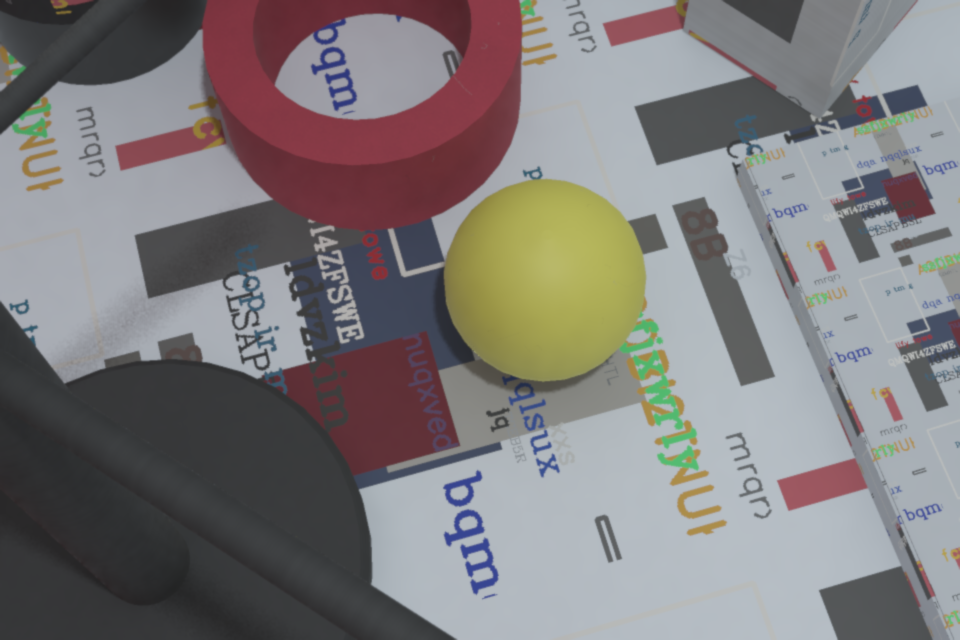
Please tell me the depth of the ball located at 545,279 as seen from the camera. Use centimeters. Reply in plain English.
Approximately 45.4cm.

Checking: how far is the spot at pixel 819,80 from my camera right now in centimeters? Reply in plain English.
It's 53.0cm away.

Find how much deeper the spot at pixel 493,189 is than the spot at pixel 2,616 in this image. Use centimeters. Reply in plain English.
That's about 7.3cm.

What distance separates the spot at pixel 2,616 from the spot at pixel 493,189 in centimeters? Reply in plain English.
Somewhere around 22.3cm.

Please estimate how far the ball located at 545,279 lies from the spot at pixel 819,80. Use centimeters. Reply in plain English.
Best guess: 14.6cm.

